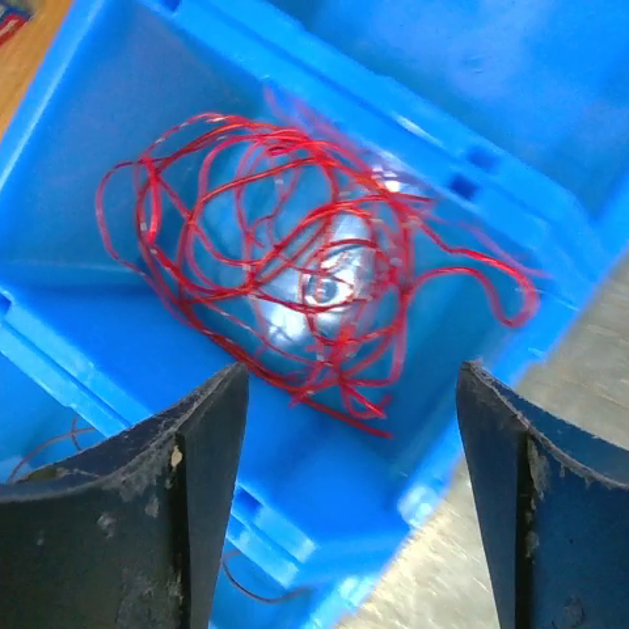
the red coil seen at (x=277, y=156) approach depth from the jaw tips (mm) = 180
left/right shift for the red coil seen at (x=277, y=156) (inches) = left: 1.7
